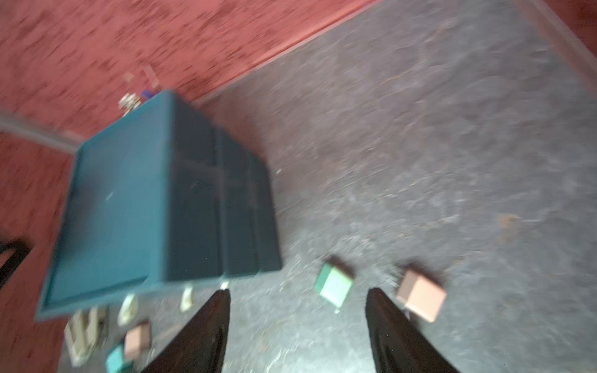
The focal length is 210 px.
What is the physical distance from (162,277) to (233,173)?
166 millimetres

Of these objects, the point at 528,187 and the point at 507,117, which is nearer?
the point at 528,187

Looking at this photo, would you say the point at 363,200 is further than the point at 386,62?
No

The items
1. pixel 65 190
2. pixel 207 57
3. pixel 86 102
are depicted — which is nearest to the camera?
pixel 207 57

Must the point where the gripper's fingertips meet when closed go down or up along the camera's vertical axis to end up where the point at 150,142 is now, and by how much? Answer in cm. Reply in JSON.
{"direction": "up", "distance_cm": 9.2}

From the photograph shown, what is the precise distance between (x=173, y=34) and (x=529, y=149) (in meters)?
0.67

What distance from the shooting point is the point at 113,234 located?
0.21 m

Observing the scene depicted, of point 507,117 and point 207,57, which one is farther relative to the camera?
point 207,57

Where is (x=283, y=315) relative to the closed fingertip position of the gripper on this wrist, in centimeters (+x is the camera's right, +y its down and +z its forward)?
(-2.0, 15.1, 24.6)

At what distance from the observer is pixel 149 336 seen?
1.429 feet

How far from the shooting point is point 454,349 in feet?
0.83

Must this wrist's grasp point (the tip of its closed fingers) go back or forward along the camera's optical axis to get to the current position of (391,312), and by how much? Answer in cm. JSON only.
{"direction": "back", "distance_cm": 1.9}

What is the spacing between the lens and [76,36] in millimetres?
443

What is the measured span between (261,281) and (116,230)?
0.23m

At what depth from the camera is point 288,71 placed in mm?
493

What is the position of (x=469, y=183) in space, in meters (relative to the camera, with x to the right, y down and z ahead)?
(0.245, 0.001, 0.293)

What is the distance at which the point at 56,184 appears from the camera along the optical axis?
65.1 cm

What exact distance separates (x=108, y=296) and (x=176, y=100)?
0.640 feet

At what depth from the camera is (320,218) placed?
1.190 feet

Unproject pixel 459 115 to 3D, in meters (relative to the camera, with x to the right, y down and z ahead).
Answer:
(0.254, -0.097, 0.322)

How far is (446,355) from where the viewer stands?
9.95 inches

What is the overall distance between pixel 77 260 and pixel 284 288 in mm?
266

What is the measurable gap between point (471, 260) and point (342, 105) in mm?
303

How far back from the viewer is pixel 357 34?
0.44 m

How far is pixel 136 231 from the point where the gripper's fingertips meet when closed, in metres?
0.18

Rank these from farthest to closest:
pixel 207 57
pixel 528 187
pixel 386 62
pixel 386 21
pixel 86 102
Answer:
pixel 86 102
pixel 207 57
pixel 386 21
pixel 386 62
pixel 528 187

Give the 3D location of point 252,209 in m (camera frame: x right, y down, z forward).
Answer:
(-0.067, 0.040, 0.335)
